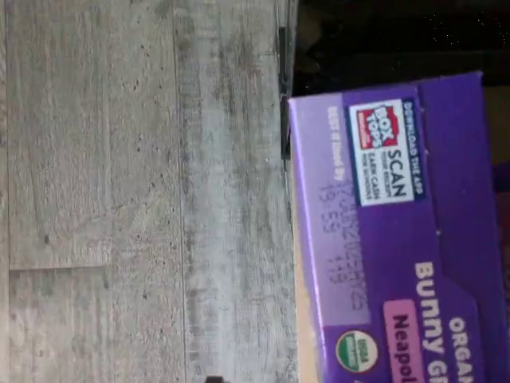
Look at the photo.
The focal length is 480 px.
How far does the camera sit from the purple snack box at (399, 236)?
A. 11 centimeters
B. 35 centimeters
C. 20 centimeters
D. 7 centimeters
A
